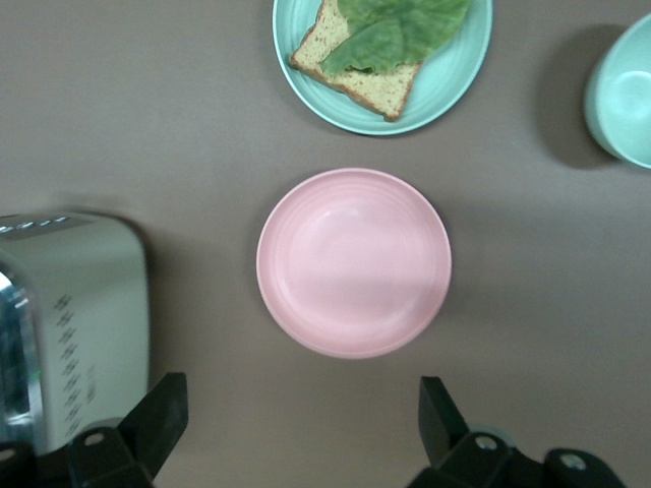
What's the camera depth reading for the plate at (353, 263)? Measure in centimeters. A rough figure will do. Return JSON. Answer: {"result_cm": 43}
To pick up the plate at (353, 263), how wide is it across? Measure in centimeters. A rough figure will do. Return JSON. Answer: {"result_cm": 20}
